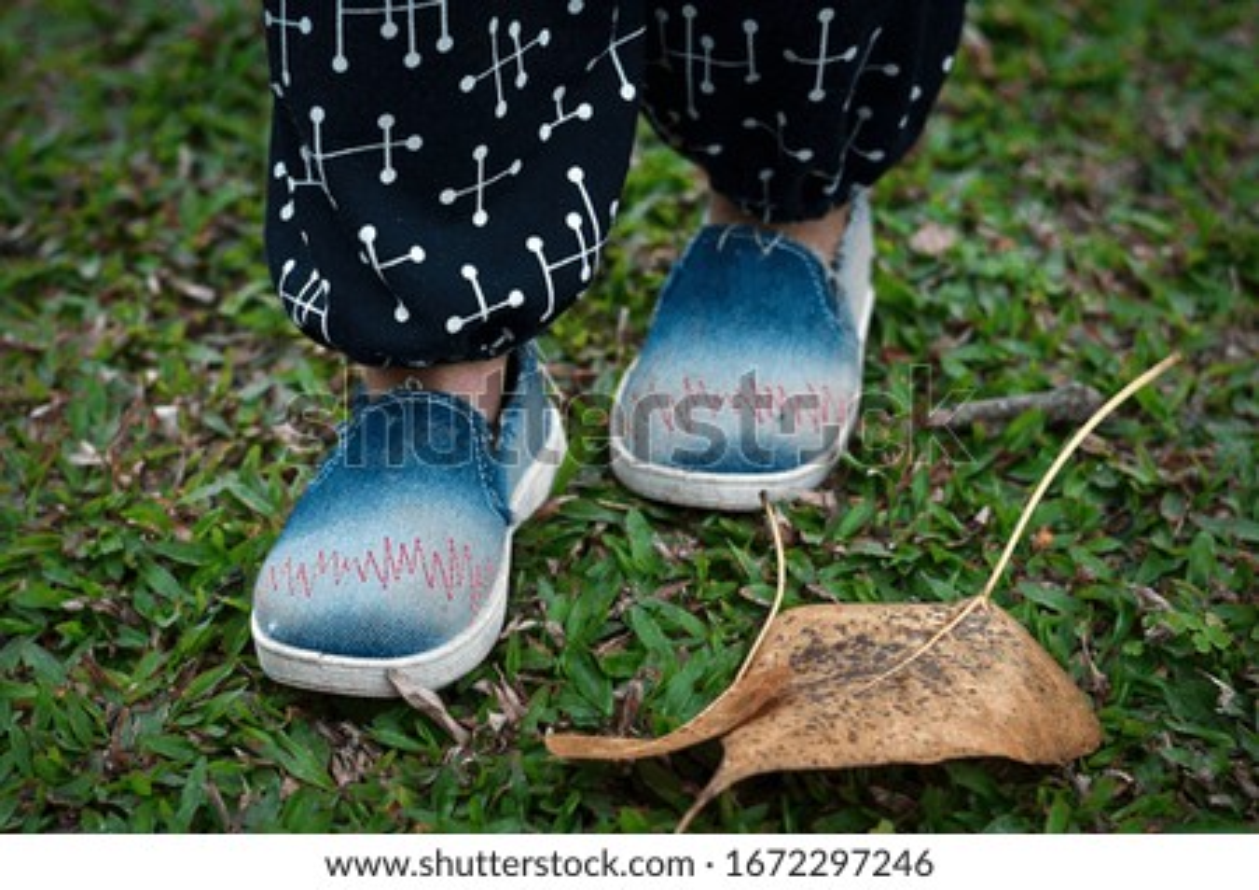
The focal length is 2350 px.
- lens-to-dry brown leaf seen at x=888, y=687 distance: 599 millimeters
- lens-to-blue denim slip-on shoe seen at x=407, y=541 distance: 634 millimeters
- lens-to-white rubber shoe sole seen at x=432, y=659 distance: 630 millimeters
- lens-to-surface at x=225, y=479 distance: 722 millimeters
- lens-to-surface at x=132, y=502 distance: 715 millimeters
- lens-to-surface at x=1226, y=491 distance: 719 millimeters
- est. distance the blue denim slip-on shoe seen at x=407, y=541 to the dry brown leaf seen at x=888, y=687: 136 millimeters
- the surface at x=306, y=113 distance to camera: 590 millimeters
